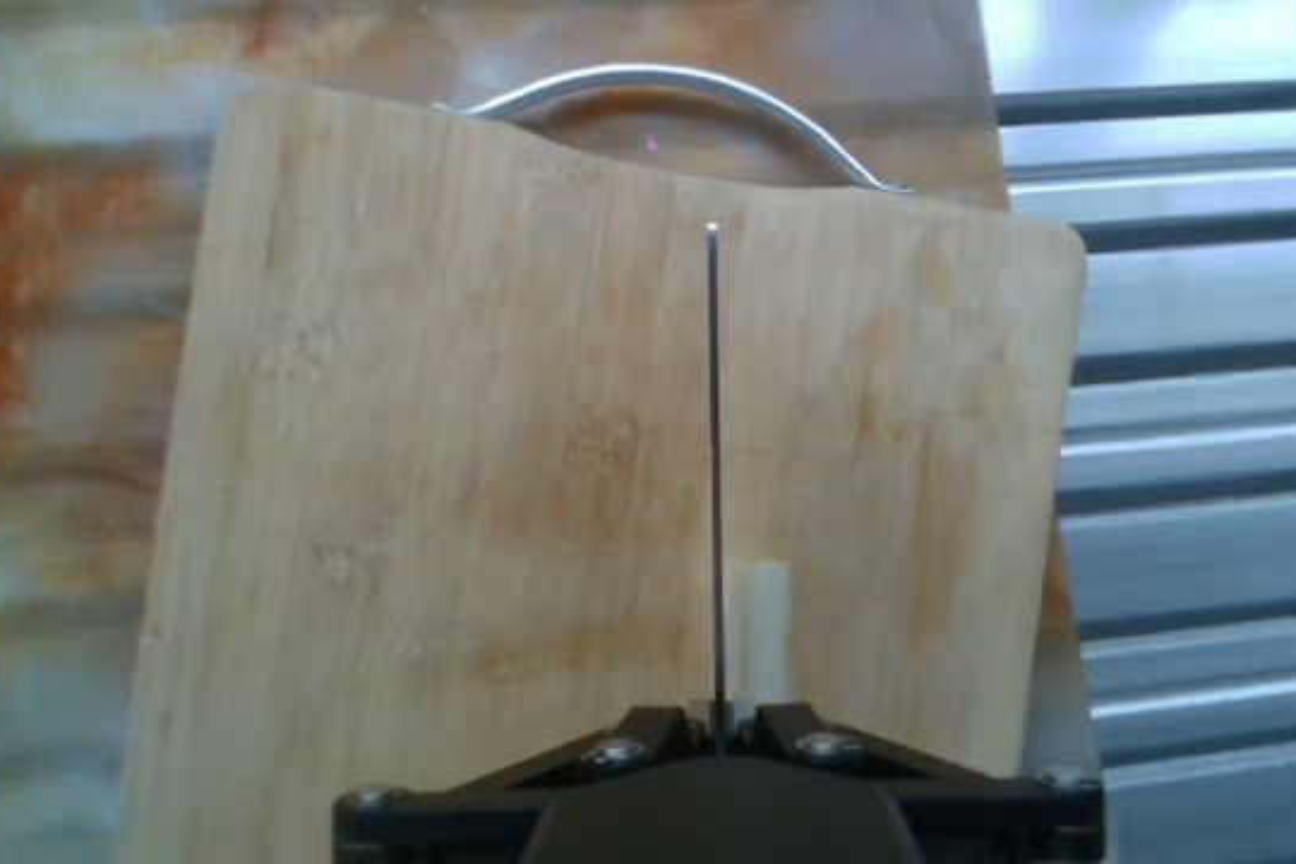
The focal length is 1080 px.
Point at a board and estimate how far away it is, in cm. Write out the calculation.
Position in the image: (433, 586)
Opposite edges: (168, 467), (1040, 592)
Size in the image = sqrt((1040 - 168)^2 + (592 - 467)^2) = 881 px
True size ≈ 23.4 cm
Distance = focal length * true size / size in the image = 1080 * 23.4 / 881 = 28.7 cm
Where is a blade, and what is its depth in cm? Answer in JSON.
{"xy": [716, 428], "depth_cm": 29.0}
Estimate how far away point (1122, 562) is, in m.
0.328
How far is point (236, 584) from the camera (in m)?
0.280
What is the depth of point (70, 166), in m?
0.290
